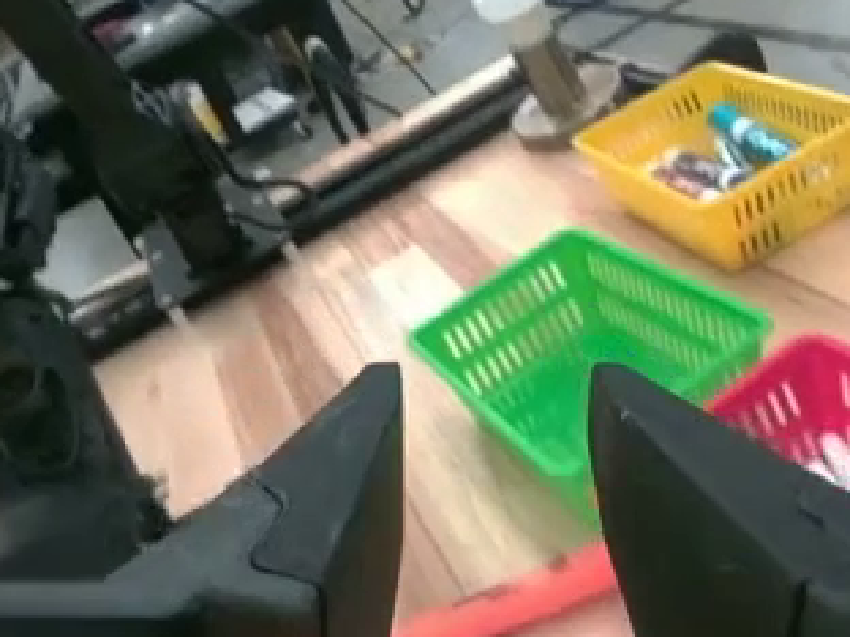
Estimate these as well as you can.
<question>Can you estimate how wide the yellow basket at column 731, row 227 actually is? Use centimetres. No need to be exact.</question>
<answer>13 centimetres</answer>
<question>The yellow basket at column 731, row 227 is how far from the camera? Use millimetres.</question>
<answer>461 millimetres</answer>
